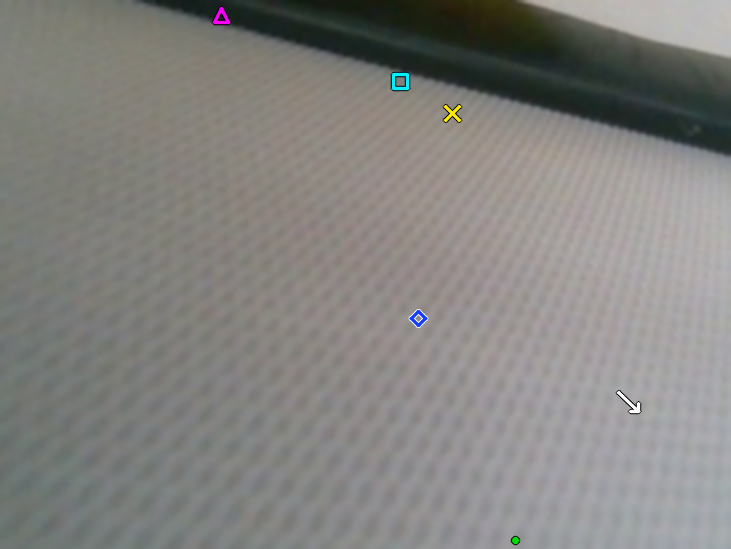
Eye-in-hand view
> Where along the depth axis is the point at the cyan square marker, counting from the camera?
6.4 centimeters
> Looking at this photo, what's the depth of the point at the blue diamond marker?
5.2 centimeters
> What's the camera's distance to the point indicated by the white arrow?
5.2 centimeters
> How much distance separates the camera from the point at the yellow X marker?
6.4 centimeters
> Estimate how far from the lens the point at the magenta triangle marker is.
6.0 centimeters
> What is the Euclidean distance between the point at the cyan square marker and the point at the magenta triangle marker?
1.7 centimeters
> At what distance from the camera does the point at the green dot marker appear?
4.5 centimeters
